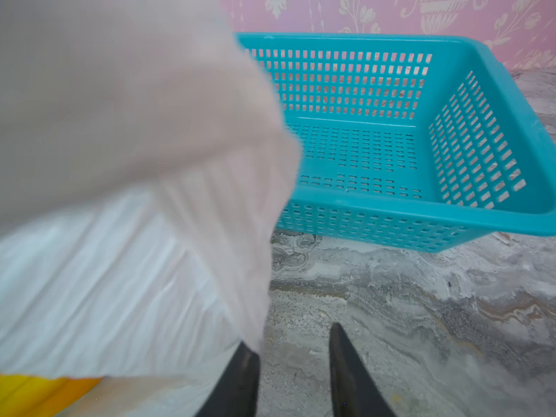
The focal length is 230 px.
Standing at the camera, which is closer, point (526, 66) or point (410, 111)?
point (410, 111)

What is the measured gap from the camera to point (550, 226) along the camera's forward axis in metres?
0.13

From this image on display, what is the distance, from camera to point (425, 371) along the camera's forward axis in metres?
0.18

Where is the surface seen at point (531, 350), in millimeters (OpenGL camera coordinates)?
(209, -109, -181)

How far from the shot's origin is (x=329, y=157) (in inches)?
12.94

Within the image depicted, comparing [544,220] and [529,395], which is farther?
[529,395]

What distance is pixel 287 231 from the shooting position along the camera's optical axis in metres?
0.27

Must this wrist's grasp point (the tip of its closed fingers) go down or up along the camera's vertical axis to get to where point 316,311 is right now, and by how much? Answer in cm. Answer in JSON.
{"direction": "down", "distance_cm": 4.0}

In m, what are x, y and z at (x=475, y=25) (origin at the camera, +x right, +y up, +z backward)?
(0.353, 0.305, -0.390)

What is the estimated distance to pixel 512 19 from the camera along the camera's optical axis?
378 mm

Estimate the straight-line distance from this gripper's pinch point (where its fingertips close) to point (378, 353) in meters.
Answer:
0.14

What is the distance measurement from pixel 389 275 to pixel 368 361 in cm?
7.6

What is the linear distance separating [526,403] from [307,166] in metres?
0.29

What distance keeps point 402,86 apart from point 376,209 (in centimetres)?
25.7

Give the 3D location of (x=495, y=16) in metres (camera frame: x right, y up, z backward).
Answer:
(0.379, 0.311, -0.378)

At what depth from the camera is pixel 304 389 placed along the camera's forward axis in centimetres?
18.5

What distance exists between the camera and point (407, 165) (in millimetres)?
305

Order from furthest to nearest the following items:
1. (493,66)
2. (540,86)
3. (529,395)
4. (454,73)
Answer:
(540,86) > (454,73) > (493,66) > (529,395)

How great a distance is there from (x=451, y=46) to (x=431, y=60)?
0.02 metres

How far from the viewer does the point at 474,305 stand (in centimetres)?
20.4

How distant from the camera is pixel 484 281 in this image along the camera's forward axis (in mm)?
215

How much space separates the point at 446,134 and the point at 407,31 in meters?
0.26

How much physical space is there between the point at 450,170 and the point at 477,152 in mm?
36

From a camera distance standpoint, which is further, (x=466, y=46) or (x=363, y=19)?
(x=363, y=19)

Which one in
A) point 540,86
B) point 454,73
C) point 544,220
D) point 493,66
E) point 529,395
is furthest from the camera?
point 540,86

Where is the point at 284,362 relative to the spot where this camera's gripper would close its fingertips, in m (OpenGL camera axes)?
(-0.001, -0.071, -0.102)
